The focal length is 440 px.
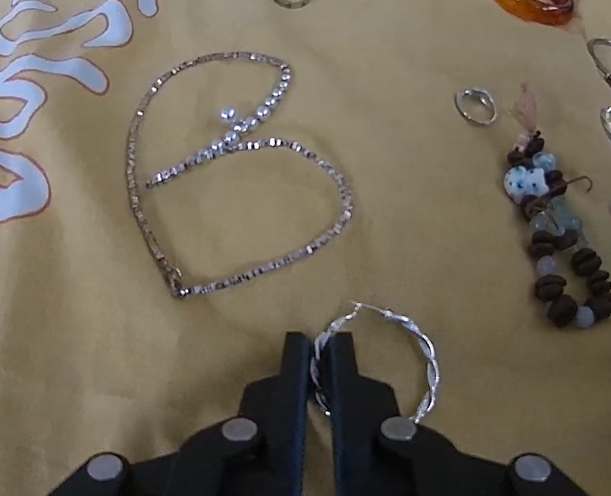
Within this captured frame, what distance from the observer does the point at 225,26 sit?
0.629ft

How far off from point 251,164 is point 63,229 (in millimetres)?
71

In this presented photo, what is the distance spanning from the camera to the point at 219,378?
0.118 m

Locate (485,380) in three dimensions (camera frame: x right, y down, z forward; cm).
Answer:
(5.4, 4.1, 12.0)

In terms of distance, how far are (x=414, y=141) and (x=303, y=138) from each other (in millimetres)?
43

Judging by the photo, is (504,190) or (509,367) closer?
(509,367)

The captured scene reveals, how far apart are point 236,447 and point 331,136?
0.388 ft

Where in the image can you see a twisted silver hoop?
(413, 341)

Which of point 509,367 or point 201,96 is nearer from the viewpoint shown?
point 509,367

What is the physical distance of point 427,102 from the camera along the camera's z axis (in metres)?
0.172

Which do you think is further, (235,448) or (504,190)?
(504,190)

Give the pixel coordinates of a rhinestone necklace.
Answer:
(233, 178)

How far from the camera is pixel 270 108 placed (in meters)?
0.165

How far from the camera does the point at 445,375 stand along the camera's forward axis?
0.120 m

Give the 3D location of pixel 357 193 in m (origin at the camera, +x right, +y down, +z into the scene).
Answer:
(0.018, -0.019, 0.148)

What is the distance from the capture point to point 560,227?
5.65 inches

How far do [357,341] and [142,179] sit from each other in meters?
0.093

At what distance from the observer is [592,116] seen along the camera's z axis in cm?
17.9

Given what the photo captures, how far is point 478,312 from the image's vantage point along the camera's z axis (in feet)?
0.426
